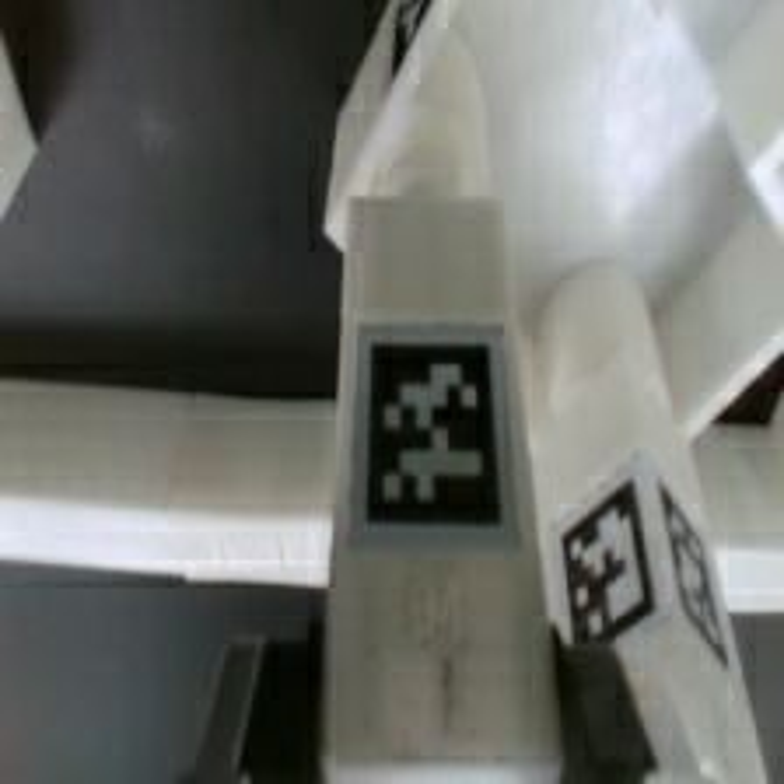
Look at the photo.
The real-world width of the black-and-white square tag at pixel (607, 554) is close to 1.8 cm.
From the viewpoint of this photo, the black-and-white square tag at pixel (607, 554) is 12.8 cm away.
